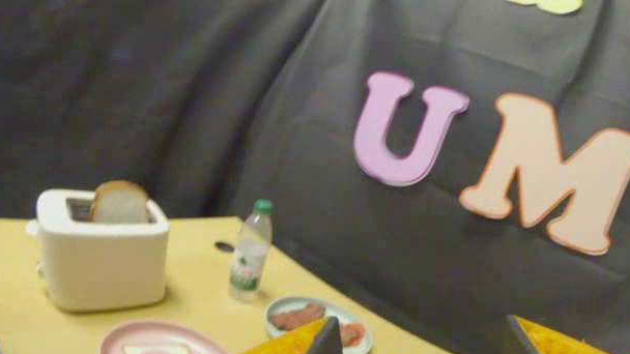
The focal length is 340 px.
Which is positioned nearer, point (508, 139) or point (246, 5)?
point (508, 139)

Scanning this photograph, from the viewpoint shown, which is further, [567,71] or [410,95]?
[410,95]

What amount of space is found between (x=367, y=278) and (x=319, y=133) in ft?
1.540

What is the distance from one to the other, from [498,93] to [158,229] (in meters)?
0.744

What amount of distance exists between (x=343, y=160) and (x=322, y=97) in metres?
0.224

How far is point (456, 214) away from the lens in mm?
701

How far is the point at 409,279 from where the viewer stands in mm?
764

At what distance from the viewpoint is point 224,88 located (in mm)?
977

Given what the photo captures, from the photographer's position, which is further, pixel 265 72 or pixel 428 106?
pixel 265 72

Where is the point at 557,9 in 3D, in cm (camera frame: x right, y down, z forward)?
(52.5, -48.1, 56.0)

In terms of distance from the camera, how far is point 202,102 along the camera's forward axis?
960 millimetres

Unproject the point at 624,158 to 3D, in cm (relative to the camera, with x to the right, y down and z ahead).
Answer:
(60.6, -5.1, 47.1)

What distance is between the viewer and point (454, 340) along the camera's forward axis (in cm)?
68.0

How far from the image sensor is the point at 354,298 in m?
0.858

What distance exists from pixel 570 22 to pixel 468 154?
0.453m

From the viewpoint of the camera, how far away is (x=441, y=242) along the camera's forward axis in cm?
71.8

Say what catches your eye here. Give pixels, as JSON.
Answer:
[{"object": "table", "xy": [23, 267]}, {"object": "toaster", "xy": [101, 253]}]

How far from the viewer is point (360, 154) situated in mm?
867
